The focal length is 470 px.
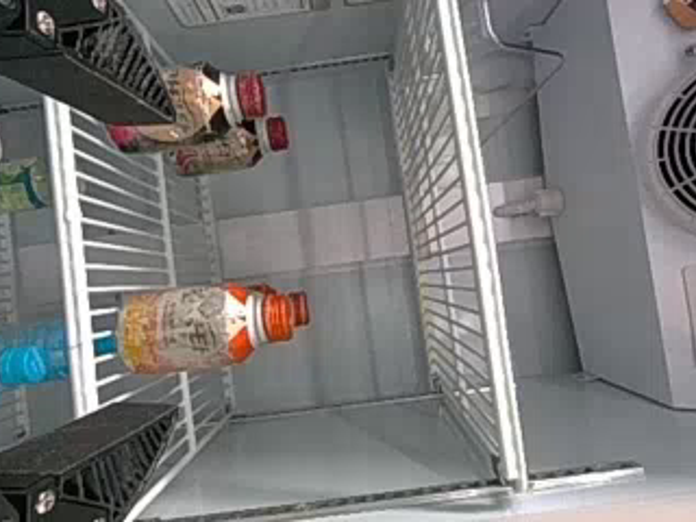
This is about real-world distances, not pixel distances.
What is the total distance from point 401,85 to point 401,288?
0.887 ft

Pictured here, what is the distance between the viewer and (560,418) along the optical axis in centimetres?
47.9

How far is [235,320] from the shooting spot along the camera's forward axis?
0.361 m

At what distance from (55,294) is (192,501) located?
40.5 centimetres

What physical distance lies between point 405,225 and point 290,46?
275mm

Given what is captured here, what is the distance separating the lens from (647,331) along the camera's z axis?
478mm

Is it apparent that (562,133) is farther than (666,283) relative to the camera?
Yes

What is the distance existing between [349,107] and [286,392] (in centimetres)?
41.7

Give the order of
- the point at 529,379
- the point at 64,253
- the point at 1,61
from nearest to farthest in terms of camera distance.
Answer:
the point at 1,61, the point at 64,253, the point at 529,379

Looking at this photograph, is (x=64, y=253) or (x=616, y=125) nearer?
(x=64, y=253)

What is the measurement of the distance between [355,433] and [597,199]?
377 millimetres

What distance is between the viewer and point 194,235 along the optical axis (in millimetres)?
630

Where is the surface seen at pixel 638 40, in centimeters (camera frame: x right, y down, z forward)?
(28.2, -21.5, 45.3)

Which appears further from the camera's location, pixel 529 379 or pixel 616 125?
pixel 529 379

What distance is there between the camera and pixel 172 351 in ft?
1.177

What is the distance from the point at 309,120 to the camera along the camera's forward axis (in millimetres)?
680

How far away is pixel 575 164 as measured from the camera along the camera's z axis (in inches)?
22.30

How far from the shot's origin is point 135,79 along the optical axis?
0.512ft

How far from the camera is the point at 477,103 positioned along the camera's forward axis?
659 millimetres

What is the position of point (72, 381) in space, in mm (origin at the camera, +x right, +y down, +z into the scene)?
(-184, 81, 315)

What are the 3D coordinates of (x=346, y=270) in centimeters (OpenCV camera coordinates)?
(-0.2, 1.4, 66.8)

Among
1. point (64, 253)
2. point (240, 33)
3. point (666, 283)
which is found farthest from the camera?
point (240, 33)

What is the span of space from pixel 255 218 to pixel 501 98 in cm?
38.2
